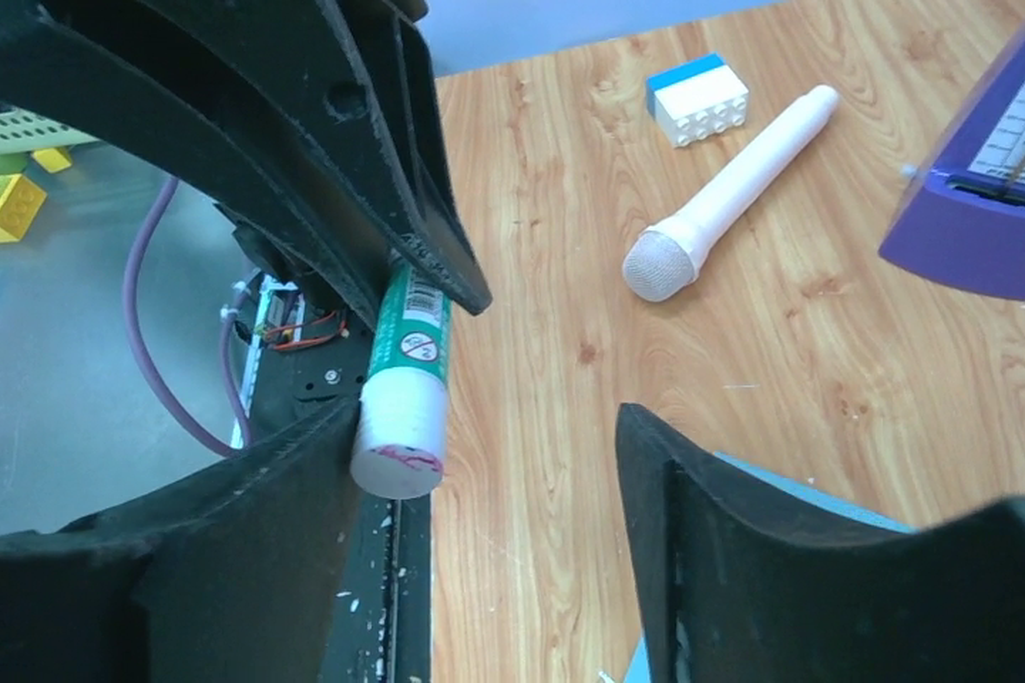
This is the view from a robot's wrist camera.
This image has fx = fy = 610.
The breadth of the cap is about 0.7 inches.
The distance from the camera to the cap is 5.0 inches.
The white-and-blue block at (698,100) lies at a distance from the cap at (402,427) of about 18.0 inches.
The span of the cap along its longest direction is 1.1 inches.
